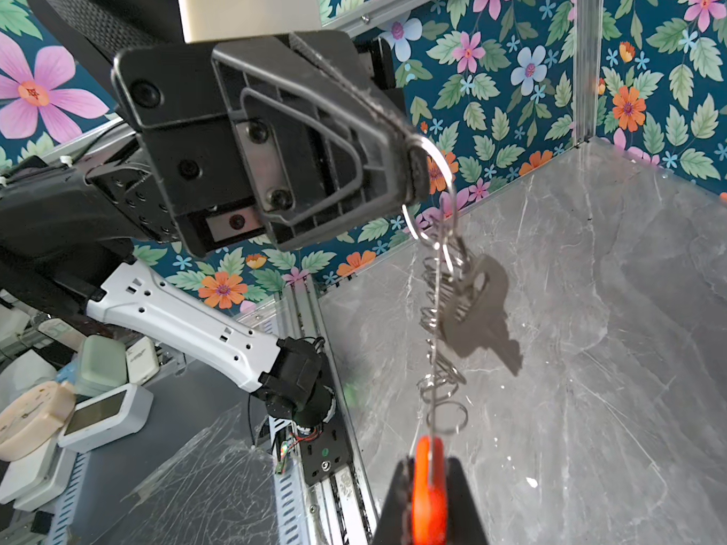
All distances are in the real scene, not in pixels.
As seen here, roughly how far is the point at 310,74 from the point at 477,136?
2.446ft

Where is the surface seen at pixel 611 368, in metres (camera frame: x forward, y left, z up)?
(0.441, -0.338, -0.123)

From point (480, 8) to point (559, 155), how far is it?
34.0 cm

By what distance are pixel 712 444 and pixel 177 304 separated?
62.1 cm

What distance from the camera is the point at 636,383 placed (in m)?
0.416

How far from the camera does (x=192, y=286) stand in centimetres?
78.2

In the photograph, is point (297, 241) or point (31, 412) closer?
point (297, 241)

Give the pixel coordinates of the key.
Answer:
[479, 301]

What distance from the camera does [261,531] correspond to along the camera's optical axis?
1.677 feet

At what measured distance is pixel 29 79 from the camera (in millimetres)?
556

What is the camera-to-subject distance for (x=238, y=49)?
0.379ft

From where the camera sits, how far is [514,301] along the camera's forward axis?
0.571 metres

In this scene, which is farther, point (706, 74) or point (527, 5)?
point (527, 5)

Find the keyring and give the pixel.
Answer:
[426, 490]

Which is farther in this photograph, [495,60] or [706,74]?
[495,60]

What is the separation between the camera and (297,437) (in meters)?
0.566

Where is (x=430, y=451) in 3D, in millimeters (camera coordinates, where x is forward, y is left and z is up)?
(86, -17, -41)

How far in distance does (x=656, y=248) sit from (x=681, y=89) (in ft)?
0.898

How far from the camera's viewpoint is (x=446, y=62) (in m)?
0.660
